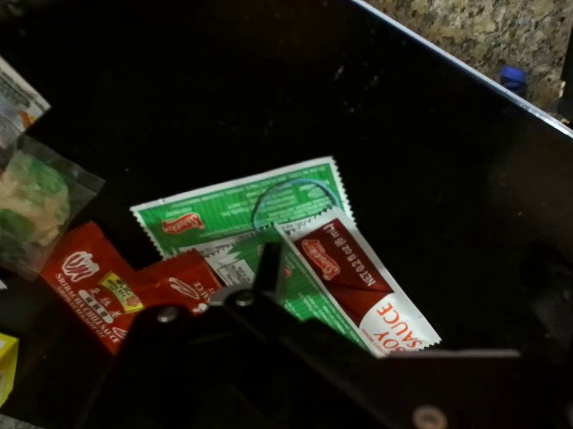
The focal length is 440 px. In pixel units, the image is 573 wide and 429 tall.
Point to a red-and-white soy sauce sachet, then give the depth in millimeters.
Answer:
[350,279], 208 millimeters

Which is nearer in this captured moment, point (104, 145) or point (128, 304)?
point (104, 145)

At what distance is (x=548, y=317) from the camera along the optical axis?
0.444 ft

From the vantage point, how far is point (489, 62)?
0.41 metres

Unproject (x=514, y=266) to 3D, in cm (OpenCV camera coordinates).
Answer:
(10.6, 2.4, 19.5)

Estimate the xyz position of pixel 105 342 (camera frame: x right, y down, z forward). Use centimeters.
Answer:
(-9.8, 7.0, 24.7)

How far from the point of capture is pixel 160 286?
0.23m

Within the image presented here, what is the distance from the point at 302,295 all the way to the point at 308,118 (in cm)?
8.8

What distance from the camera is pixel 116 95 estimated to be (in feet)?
0.60

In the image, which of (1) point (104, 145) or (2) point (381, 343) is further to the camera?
(2) point (381, 343)

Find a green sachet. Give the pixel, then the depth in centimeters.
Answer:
(219, 208), 20.0 centimeters

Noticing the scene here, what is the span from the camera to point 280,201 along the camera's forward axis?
7.63 inches

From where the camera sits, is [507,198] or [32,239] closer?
[507,198]

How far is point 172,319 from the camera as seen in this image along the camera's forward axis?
0.11 metres

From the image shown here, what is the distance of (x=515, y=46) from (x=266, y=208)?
349 millimetres

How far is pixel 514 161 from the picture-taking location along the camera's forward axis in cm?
17.2

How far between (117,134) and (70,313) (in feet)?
0.37

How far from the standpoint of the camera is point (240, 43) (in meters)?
0.17

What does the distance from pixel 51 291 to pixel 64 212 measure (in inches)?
2.16
